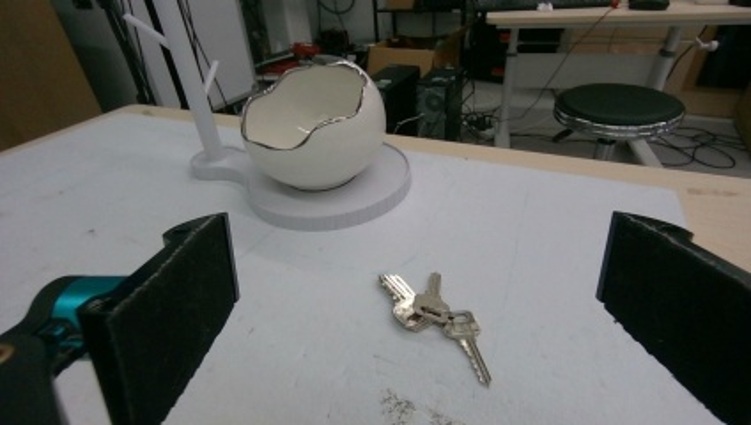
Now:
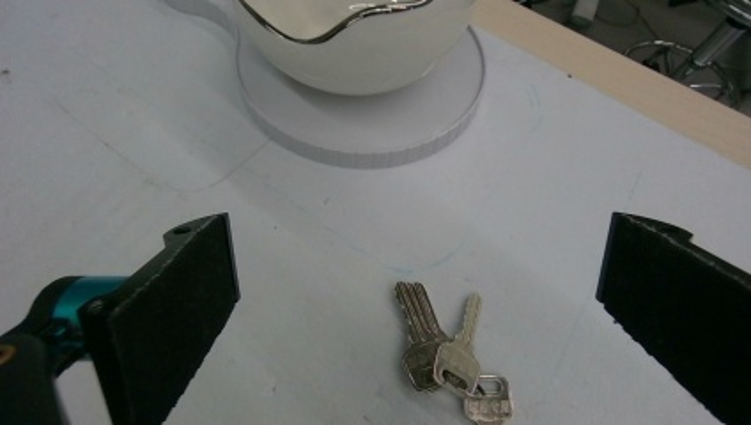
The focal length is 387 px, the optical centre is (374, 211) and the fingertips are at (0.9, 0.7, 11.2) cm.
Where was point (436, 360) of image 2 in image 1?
[415, 303]
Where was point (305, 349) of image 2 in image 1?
[322, 327]
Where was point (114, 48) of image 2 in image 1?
[163, 205]
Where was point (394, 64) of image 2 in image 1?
[343, 154]
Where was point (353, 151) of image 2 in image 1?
[332, 214]
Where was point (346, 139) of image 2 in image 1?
[325, 211]
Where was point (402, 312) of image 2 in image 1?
[386, 292]
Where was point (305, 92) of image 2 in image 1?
[294, 194]
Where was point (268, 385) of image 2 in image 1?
[300, 353]
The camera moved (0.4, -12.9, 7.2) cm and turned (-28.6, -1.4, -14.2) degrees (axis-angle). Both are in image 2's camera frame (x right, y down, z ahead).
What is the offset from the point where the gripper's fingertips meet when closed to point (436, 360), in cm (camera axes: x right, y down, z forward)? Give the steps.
Same point in image 1: (415, 303)
Lens distortion: small
With the camera's turn undone = (415, 303) rotated by (28.6, 1.4, 14.2) degrees = (425, 116)
Shift in y = 116 - 360 = -244 px
Pixels from centre = 116 - 211 = -95 px
Depth = (focal length * move down - pixels from centre * move ahead) / shift = (387 * (-12.9) - (-95) * 7.2) / (-244) = (-4992.3 - (-684)) / (-244) = -4308.3 / (-244) = 17.7 cm
Right of the camera = (x - centre x) * depth / focal length = (436 - 374) * 17.7 / 387 = 2.8 cm
Down from the camera = (y - centre y) * depth / focal length = (360 - 211) * 17.7 / 387 = 6.8 cm
From the fingertips = (right, down, depth) - fingertips = (2.8, 6.8, 17.7) - (0.9, 0.7, 11.2) = (1.9, 6.1, 6.5) cm
Between the fingers? no
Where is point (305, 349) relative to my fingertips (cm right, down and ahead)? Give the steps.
Same point in image 1: (322, 327)
Lens distortion: small
With the camera's turn undone = (322, 327) rotated by (28.6, 1.4, 14.2) degrees = (330, 116)
Shift in y = 116 - 349 = -233 px
Pixels from centre = 116 - 211 = -95 px
Depth = (focal length * move down - pixels from centre * move ahead) / shift = (387 * (-12.9) - (-95) * 7.2) / (-233) = (-4992.3 - (-684)) / (-233) = -4308.3 / (-233) = 18.5 cm
Right of the camera = (x - centre x) * depth / focal length = (305 - 374) * 18.5 / 387 = -3.3 cm
Down from the camera = (y - centre y) * depth / focal length = (349 - 211) * 18.5 / 387 = 6.6 cm
From the fingertips = (right, down, depth) - fingertips = (-3.3, 6.6, 18.5) - (0.9, 0.7, 11.2) = (-4.2, 5.9, 7.3) cm
Between the fingers? no
